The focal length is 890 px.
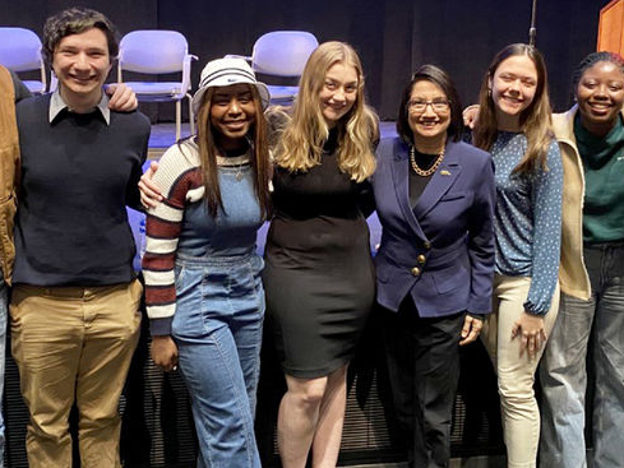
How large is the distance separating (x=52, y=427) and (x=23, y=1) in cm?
535

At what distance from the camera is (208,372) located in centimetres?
235

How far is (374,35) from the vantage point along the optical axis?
780 centimetres

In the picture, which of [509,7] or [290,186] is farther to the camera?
[509,7]

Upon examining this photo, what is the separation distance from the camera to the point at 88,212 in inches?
89.1

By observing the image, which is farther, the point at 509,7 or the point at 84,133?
the point at 509,7

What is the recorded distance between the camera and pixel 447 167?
248 cm

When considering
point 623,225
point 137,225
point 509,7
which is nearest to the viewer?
point 623,225

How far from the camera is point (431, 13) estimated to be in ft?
25.4

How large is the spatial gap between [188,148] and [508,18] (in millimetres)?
6200

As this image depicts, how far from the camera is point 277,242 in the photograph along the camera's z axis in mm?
2490

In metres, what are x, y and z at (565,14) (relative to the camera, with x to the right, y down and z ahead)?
(2.25, -1.95, 7.94)

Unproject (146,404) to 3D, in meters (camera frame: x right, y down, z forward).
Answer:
(-0.54, 0.55, 2.88)

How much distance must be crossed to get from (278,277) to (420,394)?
590 mm

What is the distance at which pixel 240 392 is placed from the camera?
94.6 inches

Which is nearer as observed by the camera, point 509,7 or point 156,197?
point 156,197

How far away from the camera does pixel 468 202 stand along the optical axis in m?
2.47

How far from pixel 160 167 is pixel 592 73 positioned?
1254 mm

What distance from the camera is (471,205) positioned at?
2481 millimetres

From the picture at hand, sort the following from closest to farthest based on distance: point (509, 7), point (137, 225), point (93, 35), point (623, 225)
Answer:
1. point (93, 35)
2. point (623, 225)
3. point (137, 225)
4. point (509, 7)

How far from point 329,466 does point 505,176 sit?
3.34 feet

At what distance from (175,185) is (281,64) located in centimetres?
392

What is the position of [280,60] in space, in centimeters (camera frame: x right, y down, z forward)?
(-22, -117, 603)
